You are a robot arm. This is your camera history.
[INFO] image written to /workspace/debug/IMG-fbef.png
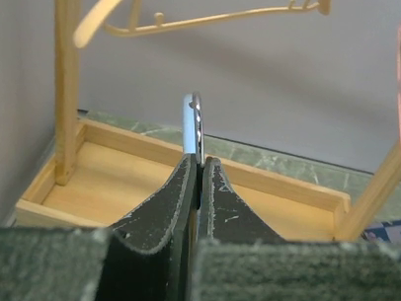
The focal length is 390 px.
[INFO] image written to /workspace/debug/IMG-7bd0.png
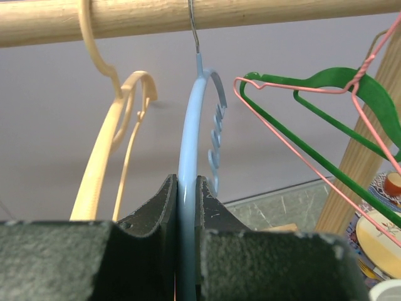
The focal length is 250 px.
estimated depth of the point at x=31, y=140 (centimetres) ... 45.1
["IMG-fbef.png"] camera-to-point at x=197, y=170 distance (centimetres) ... 12.7
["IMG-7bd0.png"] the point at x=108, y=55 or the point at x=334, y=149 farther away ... point at x=334, y=149
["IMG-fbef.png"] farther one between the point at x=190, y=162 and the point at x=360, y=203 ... point at x=360, y=203
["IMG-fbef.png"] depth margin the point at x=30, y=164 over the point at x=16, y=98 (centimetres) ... 12.5
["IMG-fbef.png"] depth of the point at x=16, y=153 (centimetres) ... 66.3
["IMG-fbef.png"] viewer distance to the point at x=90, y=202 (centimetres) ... 70.4
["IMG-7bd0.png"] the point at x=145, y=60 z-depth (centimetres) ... 42.9
